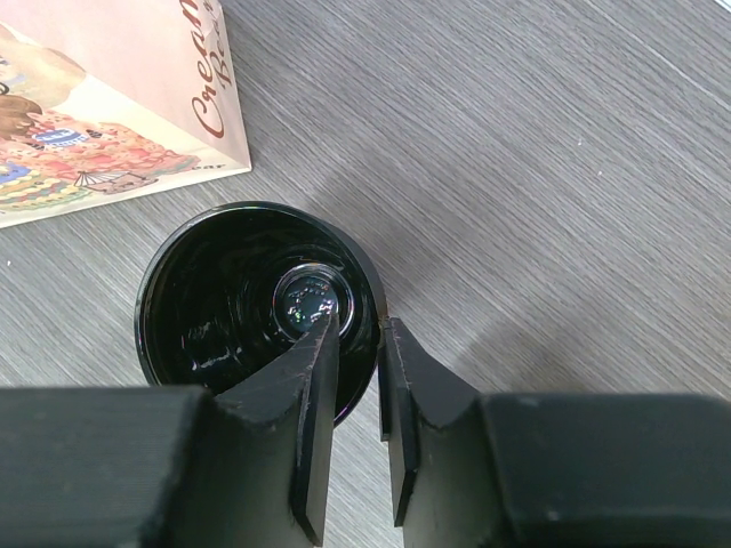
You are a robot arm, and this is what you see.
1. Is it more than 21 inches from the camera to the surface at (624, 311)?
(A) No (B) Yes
(A)
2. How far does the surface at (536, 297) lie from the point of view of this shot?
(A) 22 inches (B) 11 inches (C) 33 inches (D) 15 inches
(B)
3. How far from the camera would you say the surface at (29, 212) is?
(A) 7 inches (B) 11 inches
(B)
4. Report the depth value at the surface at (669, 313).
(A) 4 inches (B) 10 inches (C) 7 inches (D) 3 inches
(B)
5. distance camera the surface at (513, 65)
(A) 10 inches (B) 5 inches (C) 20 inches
(A)
